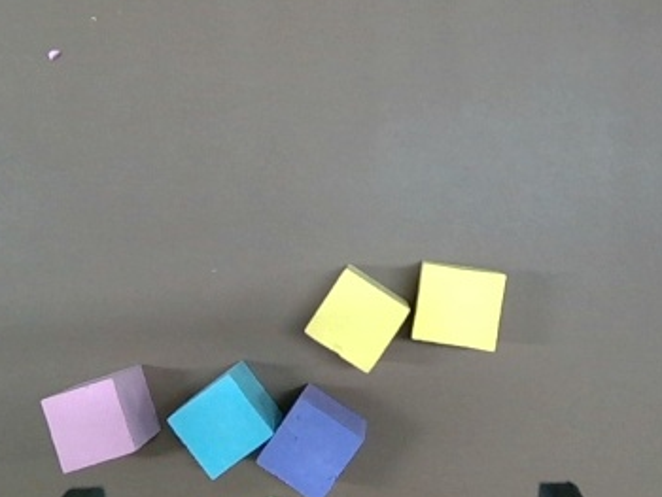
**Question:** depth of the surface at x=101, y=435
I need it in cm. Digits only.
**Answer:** 57.0

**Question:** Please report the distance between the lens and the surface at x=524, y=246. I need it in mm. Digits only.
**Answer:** 605

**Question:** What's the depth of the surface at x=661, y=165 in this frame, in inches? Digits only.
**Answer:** 23.3

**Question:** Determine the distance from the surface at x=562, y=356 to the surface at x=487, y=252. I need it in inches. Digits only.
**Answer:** 4.2

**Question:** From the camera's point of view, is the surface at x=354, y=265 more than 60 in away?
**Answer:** no

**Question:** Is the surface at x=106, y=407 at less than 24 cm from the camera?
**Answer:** no

